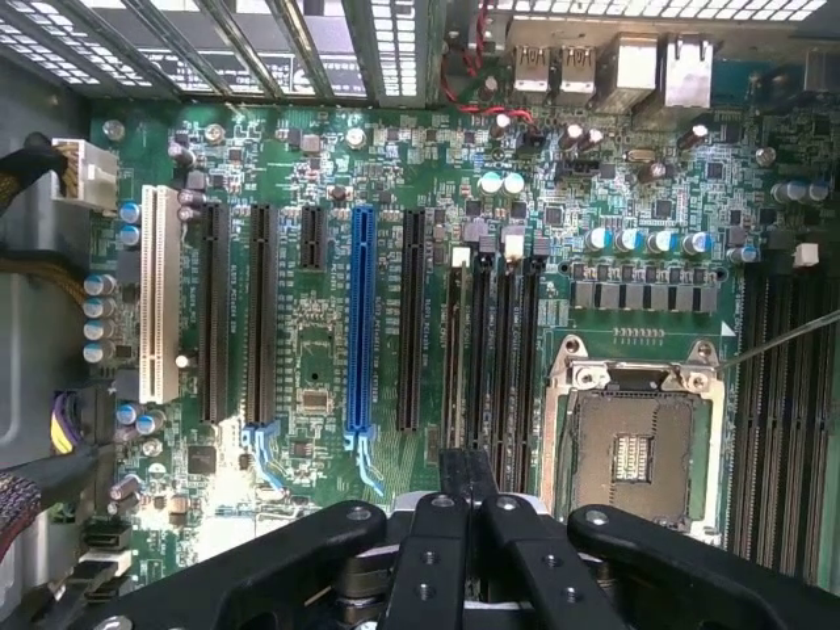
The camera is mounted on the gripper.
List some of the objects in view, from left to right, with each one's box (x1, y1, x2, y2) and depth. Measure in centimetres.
white power connector: [52, 139, 118, 215]; 19.1 cm
green motherboard: [92, 102, 832, 584]; 20.9 cm
red wire: [440, 0, 534, 125]; 18.5 cm

